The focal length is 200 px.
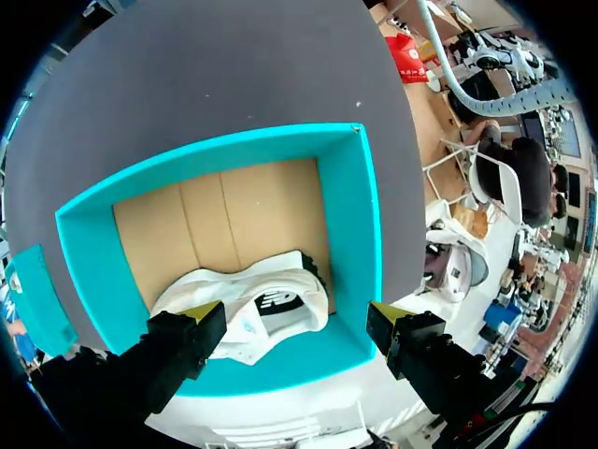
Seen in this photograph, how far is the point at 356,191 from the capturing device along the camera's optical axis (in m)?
0.20

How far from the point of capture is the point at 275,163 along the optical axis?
0.28 meters

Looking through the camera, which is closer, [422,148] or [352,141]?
[352,141]

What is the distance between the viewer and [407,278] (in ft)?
1.27

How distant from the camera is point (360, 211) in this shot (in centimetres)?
20.0

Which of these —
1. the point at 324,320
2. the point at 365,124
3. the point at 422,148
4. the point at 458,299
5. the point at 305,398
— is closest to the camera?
the point at 324,320

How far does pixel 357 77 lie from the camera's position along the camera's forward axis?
276mm

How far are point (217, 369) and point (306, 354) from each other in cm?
14.4

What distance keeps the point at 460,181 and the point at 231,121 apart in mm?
1971

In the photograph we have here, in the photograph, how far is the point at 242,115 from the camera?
10.07 inches

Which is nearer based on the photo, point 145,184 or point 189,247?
point 145,184

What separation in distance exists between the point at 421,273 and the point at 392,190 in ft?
0.74

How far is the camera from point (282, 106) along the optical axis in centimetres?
26.5

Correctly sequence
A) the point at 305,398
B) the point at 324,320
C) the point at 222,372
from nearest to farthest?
the point at 324,320
the point at 222,372
the point at 305,398

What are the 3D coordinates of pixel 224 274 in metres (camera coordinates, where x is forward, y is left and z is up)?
(0.284, 0.111, -0.069)

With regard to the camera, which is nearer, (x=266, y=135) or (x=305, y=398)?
(x=266, y=135)

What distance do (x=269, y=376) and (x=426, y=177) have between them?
5.115 feet

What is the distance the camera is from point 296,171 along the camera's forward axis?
286 millimetres

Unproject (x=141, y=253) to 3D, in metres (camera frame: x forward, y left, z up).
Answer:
(0.254, 0.260, -0.041)

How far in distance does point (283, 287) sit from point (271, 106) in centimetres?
26.2

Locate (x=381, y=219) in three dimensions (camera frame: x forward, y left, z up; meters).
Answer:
(0.341, -0.156, 0.018)

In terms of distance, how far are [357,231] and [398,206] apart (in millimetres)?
187

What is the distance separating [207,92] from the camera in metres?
0.23
